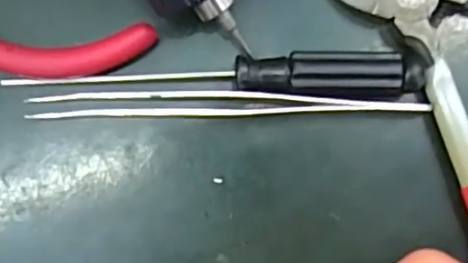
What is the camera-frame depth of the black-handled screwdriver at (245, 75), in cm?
18.4
